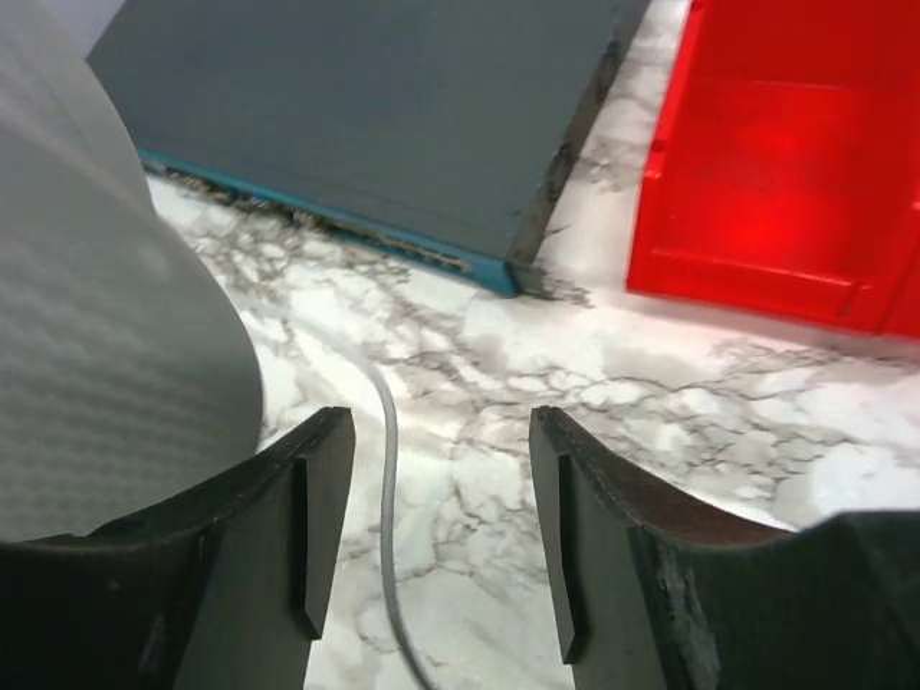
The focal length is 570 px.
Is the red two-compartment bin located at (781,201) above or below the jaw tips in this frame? above
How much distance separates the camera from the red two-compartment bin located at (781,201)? 12.9 inches
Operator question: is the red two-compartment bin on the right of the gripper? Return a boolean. true
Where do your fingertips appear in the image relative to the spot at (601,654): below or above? above
